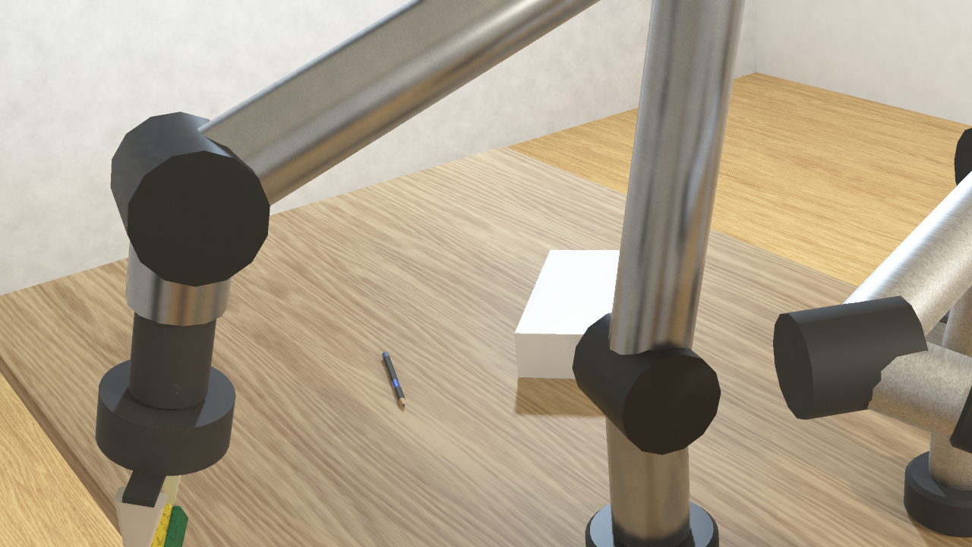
Operator: From where this photo was taken, how far away is the pencil @ (393, 378)?
Robot: 1.37 m, roughly.
Operator: Which is nearer to us in this shot, point (773, 9) or the box @ (563, 310)?
Robot: I'd say the box @ (563, 310).
Operator: what's the gap in depth from point (598, 450) to point (536, 76)
Robot: Point (536, 76) sits 3.63 m further back.
Operator: Which is closer to where the photo was taken from, point (929, 263) or point (610, 257)?
Robot: Looks like point (929, 263).
Operator: Now find how far the box @ (563, 310) is from the pencil @ (393, 378).
Robot: About 0.19 m.
Operator: Along the viewing direction, how far away is point (910, 489)?
Robot: The camera is 1.07 m from point (910, 489).
Operator: What is the distance between the camera and point (689, 526)?
Robot: Its depth is about 1.03 m.
Operator: How distant is point (536, 76) from point (929, 263)?
Robot: ~4.09 m
